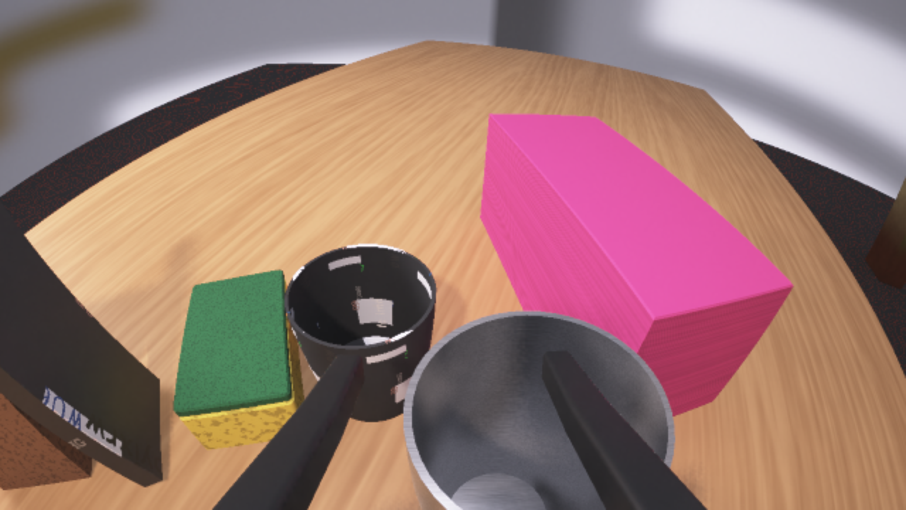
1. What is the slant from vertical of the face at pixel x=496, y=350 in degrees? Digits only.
1
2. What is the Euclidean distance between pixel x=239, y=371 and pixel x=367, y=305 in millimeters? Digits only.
81
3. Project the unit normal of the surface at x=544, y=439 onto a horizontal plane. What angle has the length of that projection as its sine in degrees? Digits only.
81
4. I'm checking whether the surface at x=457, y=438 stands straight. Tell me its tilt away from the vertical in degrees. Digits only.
8
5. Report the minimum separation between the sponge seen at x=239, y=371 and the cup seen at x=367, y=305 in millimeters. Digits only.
8
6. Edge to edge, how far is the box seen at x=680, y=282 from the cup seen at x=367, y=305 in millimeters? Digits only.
67
